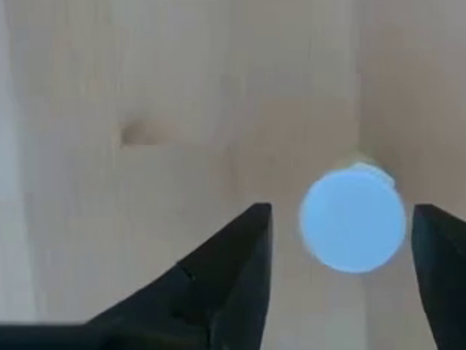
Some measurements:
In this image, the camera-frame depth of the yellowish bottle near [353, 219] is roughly 0.117 metres.
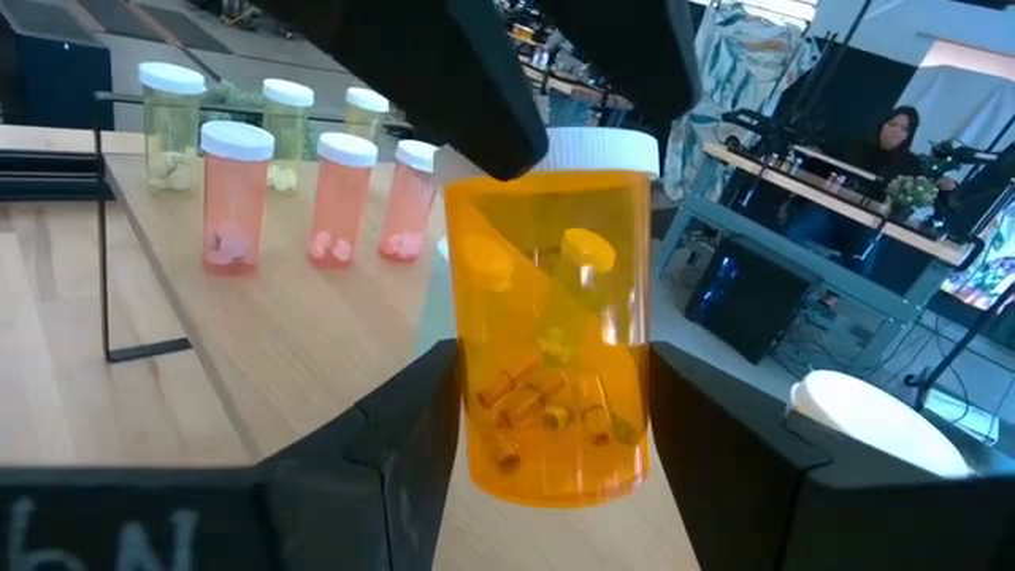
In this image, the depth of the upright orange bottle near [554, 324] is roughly 0.094 metres.
